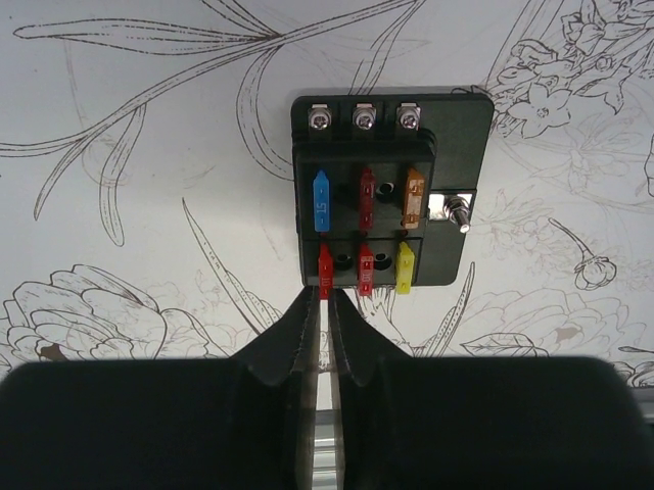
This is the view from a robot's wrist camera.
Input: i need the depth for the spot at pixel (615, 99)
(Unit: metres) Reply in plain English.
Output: Looking through the camera, the spot at pixel (615, 99) is about 0.141 metres away.
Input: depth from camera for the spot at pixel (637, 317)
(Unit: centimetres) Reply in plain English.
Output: Measured from the camera, the spot at pixel (637, 317) is 20.8 centimetres away.
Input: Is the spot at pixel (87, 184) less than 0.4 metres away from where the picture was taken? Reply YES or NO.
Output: YES
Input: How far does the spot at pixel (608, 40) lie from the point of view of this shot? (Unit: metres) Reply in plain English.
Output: Relative to the camera, the spot at pixel (608, 40) sits at a depth of 0.130 metres.
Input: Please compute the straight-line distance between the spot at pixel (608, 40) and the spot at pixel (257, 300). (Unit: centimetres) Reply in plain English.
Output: As the crow flies, the spot at pixel (608, 40) to the spot at pixel (257, 300) is 17.0 centimetres.
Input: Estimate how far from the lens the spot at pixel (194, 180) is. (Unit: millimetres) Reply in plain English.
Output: Relative to the camera, the spot at pixel (194, 180) sits at a depth of 157 millimetres.
